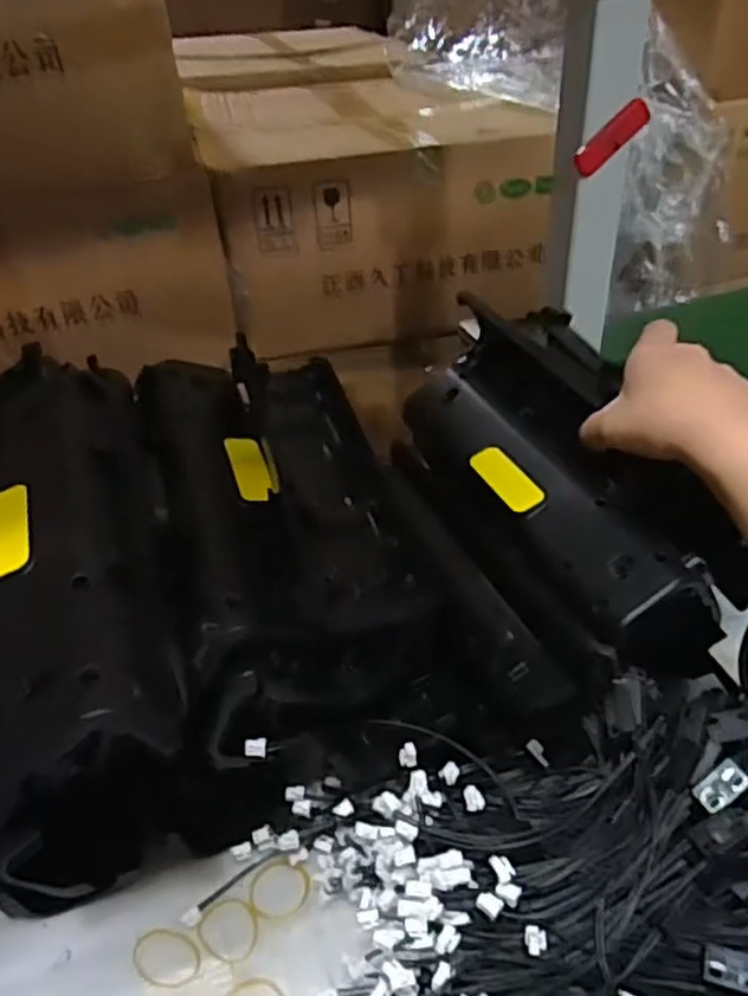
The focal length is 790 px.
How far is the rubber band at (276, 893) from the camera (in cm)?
40.6
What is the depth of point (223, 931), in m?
0.389
